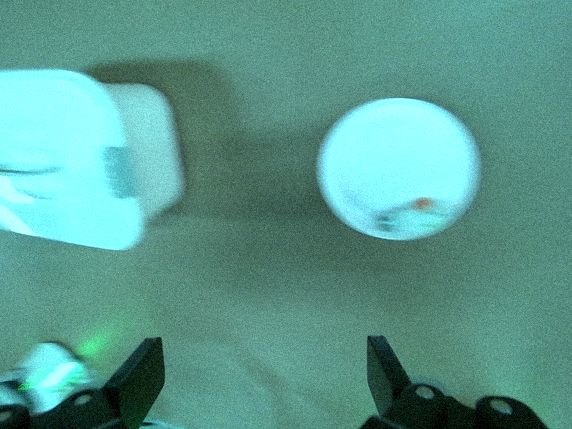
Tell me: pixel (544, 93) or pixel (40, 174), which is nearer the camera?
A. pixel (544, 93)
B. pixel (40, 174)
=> A.
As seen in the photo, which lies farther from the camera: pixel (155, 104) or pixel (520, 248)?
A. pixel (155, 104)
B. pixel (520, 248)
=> A.
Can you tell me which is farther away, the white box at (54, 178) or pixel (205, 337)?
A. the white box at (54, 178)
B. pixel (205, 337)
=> B.
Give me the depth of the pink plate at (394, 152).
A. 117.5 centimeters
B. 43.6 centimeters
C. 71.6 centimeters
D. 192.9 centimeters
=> B.
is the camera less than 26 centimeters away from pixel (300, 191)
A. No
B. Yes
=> A.
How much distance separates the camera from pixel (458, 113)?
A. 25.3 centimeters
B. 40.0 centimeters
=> B.
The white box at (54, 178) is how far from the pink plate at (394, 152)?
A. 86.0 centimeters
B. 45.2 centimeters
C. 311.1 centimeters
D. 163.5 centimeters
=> B.
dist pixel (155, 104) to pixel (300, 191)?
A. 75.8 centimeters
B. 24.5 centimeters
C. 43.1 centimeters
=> B.
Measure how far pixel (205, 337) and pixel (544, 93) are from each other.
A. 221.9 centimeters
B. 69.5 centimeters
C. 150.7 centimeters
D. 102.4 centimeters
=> B.
